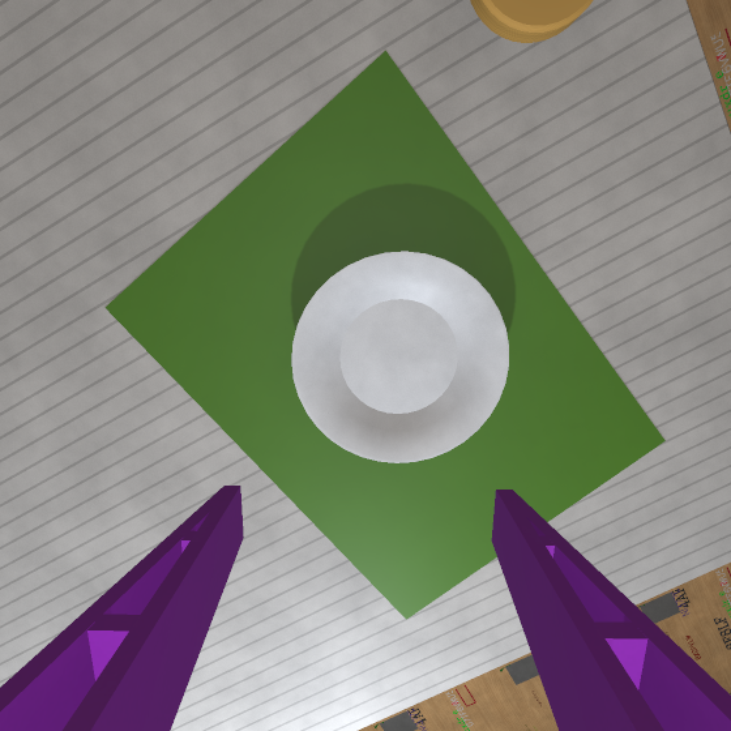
Which lies at the greater depth: the spot at pixel column 692, row 462 or the spot at pixel column 165, row 217? Answer in a sentence.
Answer:
I think the spot at pixel column 692, row 462.
Check: the plate seen at column 400, row 357 nearer than 0.2 m to camera?
Answer:
no
Please tell me the depth of the spot at pixel column 618, row 281 as seen from the camera. Answer in a sentence.
Answer:
I'd estimate 0.381 m.
In terms of distance from the camera, does the spot at pixel column 612, row 499 exceed the spot at pixel column 454, row 692?
Answer:
no
